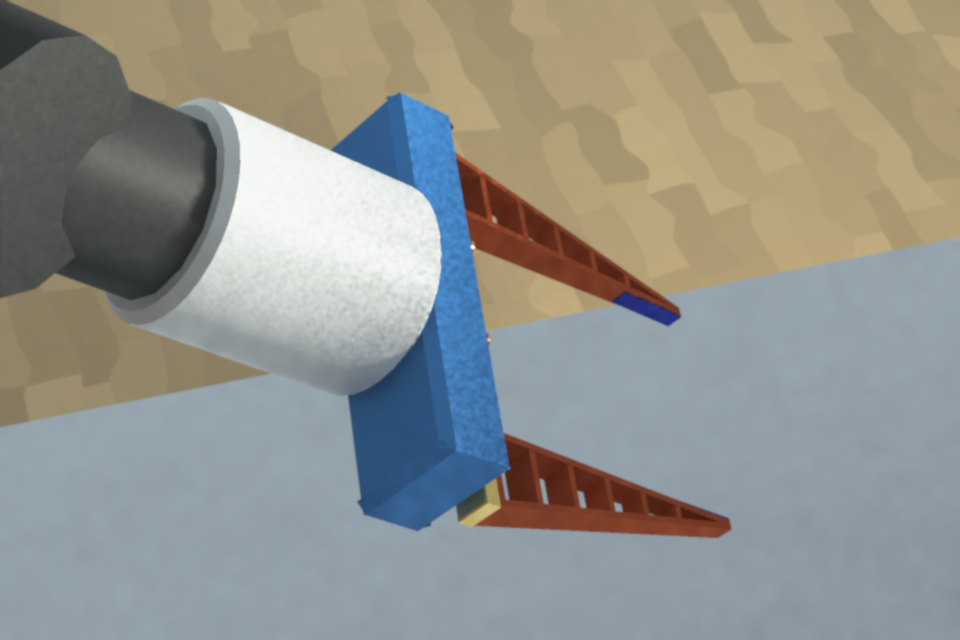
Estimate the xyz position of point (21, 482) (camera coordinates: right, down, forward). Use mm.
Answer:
(-227, 80, 1039)

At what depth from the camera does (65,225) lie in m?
0.53

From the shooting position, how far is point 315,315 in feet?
1.87

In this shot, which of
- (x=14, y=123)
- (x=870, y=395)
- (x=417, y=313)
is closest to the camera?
(x=14, y=123)

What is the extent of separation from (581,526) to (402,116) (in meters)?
0.14

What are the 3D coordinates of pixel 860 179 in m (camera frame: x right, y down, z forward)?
(0.467, -0.172, 2.576)

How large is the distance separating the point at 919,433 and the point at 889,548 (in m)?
0.08

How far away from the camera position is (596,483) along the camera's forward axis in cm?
64.0

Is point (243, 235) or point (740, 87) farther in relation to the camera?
point (740, 87)

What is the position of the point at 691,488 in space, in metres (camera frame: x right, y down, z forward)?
(0.105, 0.084, 1.044)

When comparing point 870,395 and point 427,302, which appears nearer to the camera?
point 427,302

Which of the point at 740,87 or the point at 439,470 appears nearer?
the point at 439,470

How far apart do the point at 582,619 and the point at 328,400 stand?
0.624 feet

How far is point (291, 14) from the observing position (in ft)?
9.23

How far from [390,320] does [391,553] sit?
0.44 m

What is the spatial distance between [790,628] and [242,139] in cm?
51.1

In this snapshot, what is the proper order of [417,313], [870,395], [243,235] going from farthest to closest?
[870,395] → [417,313] → [243,235]

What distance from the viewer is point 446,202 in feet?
2.06

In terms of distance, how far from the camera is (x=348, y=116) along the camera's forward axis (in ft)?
8.70

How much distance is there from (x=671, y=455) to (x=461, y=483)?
0.49m

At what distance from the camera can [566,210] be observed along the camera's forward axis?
8.275 feet

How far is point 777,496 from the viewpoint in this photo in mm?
1041

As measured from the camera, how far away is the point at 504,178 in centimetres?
256.5
